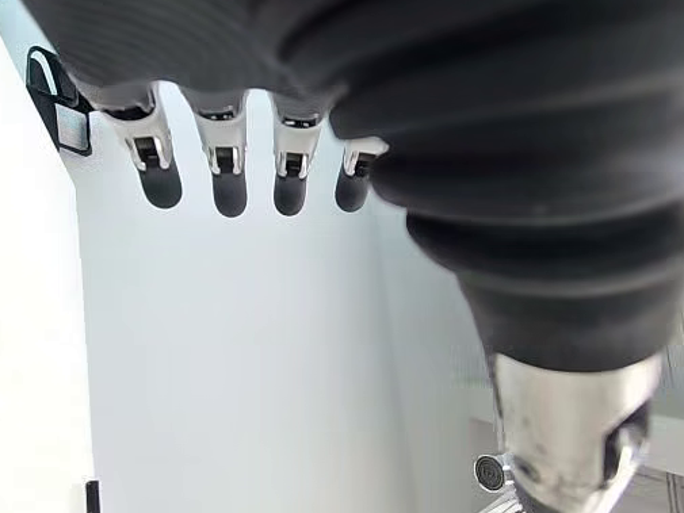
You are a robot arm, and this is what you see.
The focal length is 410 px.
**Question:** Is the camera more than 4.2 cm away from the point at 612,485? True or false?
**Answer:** true

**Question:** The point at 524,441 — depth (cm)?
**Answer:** 10.7 cm from the camera.

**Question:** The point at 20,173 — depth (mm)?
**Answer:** Estimated at 564 mm.

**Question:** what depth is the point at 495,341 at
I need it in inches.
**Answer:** Maybe 3.7 in.

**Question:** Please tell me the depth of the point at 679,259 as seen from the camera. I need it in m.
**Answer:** Around 0.071 m.

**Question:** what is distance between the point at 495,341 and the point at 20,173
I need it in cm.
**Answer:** It comes to 68.7 cm.

